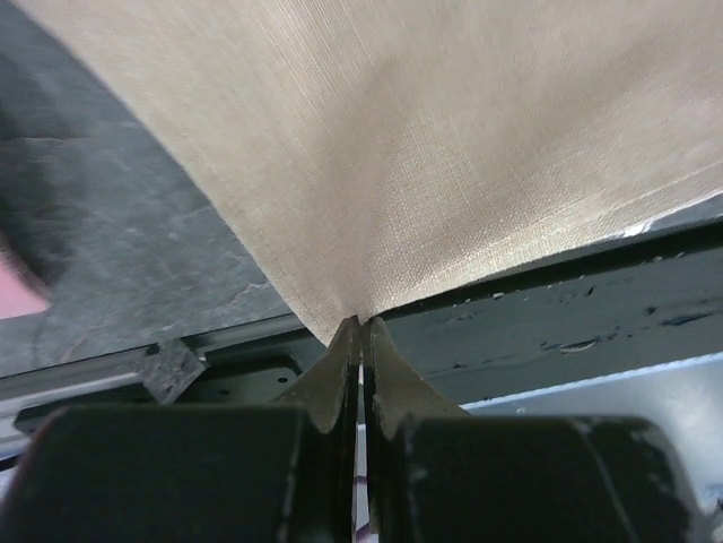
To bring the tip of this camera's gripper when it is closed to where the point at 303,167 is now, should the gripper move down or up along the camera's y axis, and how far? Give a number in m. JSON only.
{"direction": "up", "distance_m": 0.062}

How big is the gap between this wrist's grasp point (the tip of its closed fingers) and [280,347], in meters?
0.136

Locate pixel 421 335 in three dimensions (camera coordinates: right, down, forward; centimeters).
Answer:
(3.3, 3.8, 27.5)

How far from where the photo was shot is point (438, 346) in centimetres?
28.3

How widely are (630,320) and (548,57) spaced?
0.192m

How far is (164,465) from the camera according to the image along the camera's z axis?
0.031 metres

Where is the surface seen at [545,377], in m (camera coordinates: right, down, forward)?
(0.128, 0.075, 0.318)

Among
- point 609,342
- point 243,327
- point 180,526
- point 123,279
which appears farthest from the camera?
point 609,342

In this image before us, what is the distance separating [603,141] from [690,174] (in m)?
0.044

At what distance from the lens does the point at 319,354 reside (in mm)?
280

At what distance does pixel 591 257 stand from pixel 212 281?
20.5 cm

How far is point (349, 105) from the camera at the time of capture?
0.544 ft

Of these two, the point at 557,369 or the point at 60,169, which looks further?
the point at 557,369

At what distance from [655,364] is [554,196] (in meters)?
0.213

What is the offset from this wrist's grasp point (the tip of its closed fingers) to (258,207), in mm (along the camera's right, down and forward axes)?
(-46, -47, 42)

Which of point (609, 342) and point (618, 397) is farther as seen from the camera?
point (618, 397)

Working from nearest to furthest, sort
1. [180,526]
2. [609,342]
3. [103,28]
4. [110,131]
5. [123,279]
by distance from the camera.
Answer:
[180,526]
[103,28]
[110,131]
[123,279]
[609,342]

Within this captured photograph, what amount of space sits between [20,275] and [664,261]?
1.028 feet

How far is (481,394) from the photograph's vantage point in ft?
1.079

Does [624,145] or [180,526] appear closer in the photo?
[180,526]

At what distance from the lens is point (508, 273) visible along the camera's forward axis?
249 millimetres

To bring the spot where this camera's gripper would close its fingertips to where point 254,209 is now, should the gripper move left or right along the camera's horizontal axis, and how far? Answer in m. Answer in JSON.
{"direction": "left", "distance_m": 0.047}

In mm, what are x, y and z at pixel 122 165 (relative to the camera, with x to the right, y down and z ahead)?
(-100, -44, 178)

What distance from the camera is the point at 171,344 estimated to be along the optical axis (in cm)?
27.6

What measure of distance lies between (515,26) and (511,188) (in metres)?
0.060

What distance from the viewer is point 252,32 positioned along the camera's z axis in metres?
0.146

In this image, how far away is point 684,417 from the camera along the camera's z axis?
0.392 metres
